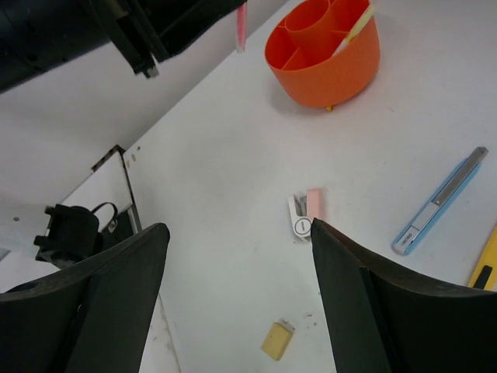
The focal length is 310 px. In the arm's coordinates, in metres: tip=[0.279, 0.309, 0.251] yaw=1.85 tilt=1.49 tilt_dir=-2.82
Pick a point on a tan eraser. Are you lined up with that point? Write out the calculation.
Tan eraser: pixel (277, 340)
Spot straight below the gripper: (353, 318)
Gap right in the image ≈ -0.083 m
Gap up in the image ≈ -0.016 m
Image right, in the arm's axes = (cos(yaw), sin(yaw)) = (cos(1.85), sin(1.85)) = (-0.276, 0.961)
Image up, in the arm's axes = (-sin(yaw), cos(yaw)) = (-0.961, -0.276)
Move = gap right * image right + gap up * image up = -0.083 * (-0.276, 0.961) + (-0.016) * (-0.961, -0.276) = (0.038, -0.075) m
Target = tip + move = (0.279, 0.309) + (0.038, -0.075) = (0.317, 0.234) m
Length of the move = sqrt(0.038^2 + (-0.075)^2) = 0.084 m
Lined up (within 0.02 m)? 0.084 >= 0.02, so no
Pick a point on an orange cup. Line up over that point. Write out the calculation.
Orange cup: pixel (326, 74)
Spot straight below the gripper: (353, 318)
Gap right in the image ≈ 0.041 m, after correcting for the viewing angle (in raw pixels, the point is left of the landing spot)
Gap up in the image ≈ 0.268 m
Image right, in the arm's axes = (cos(yaw), sin(yaw)) = (cos(1.85), sin(1.85)) = (-0.276, 0.961)
Image up, in the arm's axes = (-sin(yaw), cos(yaw)) = (-0.961, -0.276)
Move = gap right * image right + gap up * image up = 0.041 * (-0.276, 0.961) + 0.268 * (-0.961, -0.276) = (-0.269, -0.035) m
Target = tip + move = (0.279, 0.309) + (-0.269, -0.035) = (0.010, 0.274) m
Length of the move = sqrt((-0.269)^2 + (-0.035)^2) = 0.271 m
Already lined up (within 0.02 m)? 0.271 >= 0.02, so no
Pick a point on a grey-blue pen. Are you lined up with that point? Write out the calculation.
Grey-blue pen: pixel (442, 202)
Spot straight below the gripper: (353, 318)
Gap right in the image ≈ 0.114 m
Gap up in the image ≈ 0.095 m
Image right, in the arm's axes = (cos(yaw), sin(yaw)) = (cos(1.85), sin(1.85)) = (-0.276, 0.961)
Image up, in the arm's axes = (-sin(yaw), cos(yaw)) = (-0.961, -0.276)
Move = gap right * image right + gap up * image up = 0.114 * (-0.276, 0.961) + 0.095 * (-0.961, -0.276) = (-0.123, 0.083) m
Target = tip + move = (0.279, 0.309) + (-0.123, 0.083) = (0.156, 0.392) m
Length of the move = sqrt((-0.123)^2 + 0.083^2) = 0.148 m
Lined up (within 0.02 m)? 0.148 >= 0.02, so no
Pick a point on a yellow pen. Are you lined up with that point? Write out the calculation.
Yellow pen: pixel (359, 23)
Spot straight below the gripper: (353, 318)
Gap right in the image ≈ 0.094 m
Gap up in the image ≈ 0.287 m
Image right, in the arm's axes = (cos(yaw), sin(yaw)) = (cos(1.85), sin(1.85)) = (-0.276, 0.961)
Image up, in the arm's axes = (-sin(yaw), cos(yaw)) = (-0.961, -0.276)
Move = gap right * image right + gap up * image up = 0.094 * (-0.276, 0.961) + 0.287 * (-0.961, -0.276) = (-0.302, 0.011) m
Target = tip + move = (0.279, 0.309) + (-0.302, 0.011) = (-0.023, 0.320) m
Length of the move = sqrt((-0.302)^2 + 0.011^2) = 0.302 m
Lined up (within 0.02 m)? 0.302 >= 0.02, so no
